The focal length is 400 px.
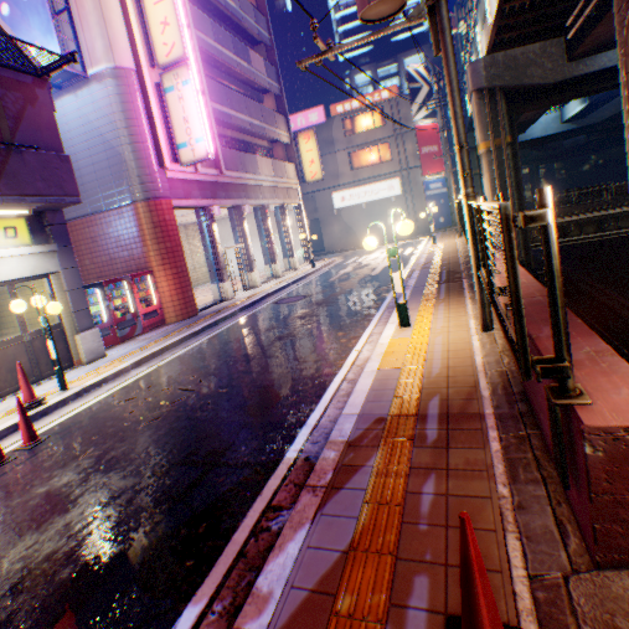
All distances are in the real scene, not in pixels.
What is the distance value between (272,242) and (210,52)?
32.1ft

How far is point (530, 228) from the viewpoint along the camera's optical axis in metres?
24.3

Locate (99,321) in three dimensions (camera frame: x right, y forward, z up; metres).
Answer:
(-6.61, 11.89, -0.19)

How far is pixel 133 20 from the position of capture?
41.9 ft

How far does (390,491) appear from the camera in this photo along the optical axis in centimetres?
359

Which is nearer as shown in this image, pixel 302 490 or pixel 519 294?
pixel 519 294

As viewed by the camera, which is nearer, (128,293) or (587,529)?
(587,529)

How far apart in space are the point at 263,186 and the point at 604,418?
71.1ft

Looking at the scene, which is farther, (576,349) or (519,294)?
(576,349)

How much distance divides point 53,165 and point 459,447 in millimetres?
10422

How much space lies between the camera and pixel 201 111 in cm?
1384

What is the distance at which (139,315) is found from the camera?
13.2m

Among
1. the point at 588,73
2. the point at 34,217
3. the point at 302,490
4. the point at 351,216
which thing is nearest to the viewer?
the point at 302,490

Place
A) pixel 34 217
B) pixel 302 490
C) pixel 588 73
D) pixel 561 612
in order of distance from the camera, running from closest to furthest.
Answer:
pixel 561 612 → pixel 302 490 → pixel 34 217 → pixel 588 73

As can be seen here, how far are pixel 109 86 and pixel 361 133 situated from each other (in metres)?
25.6

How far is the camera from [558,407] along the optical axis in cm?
283

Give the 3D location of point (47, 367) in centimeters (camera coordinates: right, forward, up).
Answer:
(-670, 972, -131)

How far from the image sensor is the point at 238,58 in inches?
798

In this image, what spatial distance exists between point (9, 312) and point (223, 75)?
1732 cm

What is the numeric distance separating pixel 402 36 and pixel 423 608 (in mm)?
68139

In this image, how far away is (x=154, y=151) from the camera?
13.7 metres

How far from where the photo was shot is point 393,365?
21.1 feet

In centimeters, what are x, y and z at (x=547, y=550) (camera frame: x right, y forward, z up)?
(150, 277, -151)
